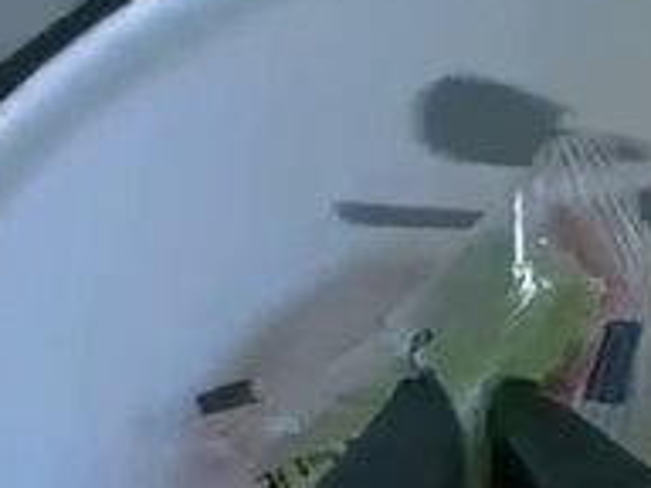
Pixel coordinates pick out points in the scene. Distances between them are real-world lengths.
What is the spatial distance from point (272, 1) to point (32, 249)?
0.03 m

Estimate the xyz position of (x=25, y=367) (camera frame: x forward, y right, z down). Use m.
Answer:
(0.111, -0.030, 0.012)

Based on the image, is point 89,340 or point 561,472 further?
point 89,340

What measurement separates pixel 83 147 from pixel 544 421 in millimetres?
46

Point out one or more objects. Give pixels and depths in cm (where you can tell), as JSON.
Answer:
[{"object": "white bucket", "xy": [133, 205], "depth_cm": 11.2}, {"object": "green clear-wrapped candy", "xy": [513, 313]}]

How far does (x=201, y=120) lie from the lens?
10.8 cm

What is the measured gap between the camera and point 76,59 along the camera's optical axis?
9.0cm

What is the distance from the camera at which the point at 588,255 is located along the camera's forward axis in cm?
14.6

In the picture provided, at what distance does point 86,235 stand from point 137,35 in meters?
0.02

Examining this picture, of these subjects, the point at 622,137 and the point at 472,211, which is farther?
the point at 472,211

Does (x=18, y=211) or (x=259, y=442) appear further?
(x=259, y=442)

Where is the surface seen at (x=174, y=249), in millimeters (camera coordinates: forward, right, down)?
(128, -17, 1)

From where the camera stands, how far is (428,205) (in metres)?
0.16

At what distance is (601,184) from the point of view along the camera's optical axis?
150 mm

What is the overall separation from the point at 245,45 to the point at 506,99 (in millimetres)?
43

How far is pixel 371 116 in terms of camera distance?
0.13 meters

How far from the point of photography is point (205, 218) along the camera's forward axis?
0.13 metres

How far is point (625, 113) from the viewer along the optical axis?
135 mm
